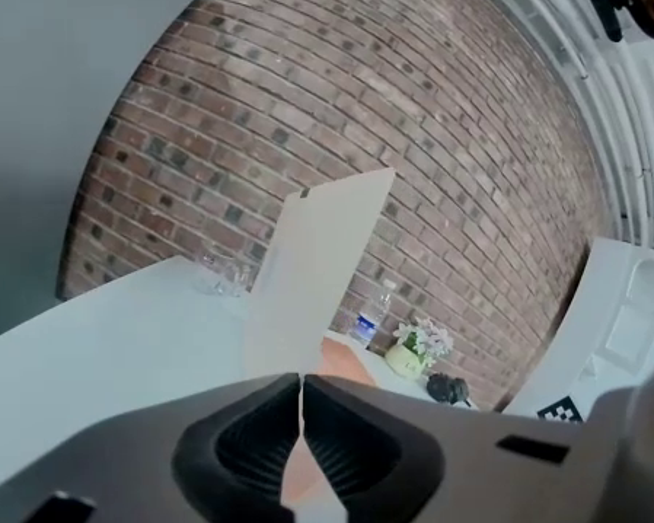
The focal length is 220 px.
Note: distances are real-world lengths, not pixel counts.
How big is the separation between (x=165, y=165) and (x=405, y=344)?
85.9cm

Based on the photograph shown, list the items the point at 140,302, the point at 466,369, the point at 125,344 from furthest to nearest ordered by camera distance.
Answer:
1. the point at 466,369
2. the point at 140,302
3. the point at 125,344

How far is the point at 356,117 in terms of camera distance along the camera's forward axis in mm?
550

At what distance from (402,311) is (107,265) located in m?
0.935

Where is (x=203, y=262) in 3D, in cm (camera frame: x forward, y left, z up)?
(48.1, 29.8, -0.2)

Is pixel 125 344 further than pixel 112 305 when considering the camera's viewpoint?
No

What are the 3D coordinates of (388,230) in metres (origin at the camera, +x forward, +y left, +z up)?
(0.637, -0.178, 0.089)

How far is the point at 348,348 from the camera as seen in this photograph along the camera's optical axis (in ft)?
1.518

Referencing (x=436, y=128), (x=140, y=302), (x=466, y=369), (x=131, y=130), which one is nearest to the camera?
(x=140, y=302)

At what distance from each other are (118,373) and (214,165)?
0.503 m

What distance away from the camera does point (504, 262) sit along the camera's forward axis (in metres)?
0.785

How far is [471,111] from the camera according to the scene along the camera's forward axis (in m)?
0.625

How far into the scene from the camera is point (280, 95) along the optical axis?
1.617ft

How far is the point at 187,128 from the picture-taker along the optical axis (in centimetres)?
45.4

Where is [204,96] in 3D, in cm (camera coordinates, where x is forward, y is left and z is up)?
(44.6, 30.4, 43.7)

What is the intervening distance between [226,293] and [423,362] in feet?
1.963

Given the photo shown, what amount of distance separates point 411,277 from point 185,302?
0.627 metres

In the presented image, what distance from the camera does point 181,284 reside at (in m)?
0.397

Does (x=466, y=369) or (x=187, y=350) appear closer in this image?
(x=187, y=350)

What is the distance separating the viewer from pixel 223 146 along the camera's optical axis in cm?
48.9

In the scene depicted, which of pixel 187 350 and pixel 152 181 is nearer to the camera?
pixel 187 350

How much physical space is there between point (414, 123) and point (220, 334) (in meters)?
0.744

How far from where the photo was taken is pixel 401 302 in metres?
0.699
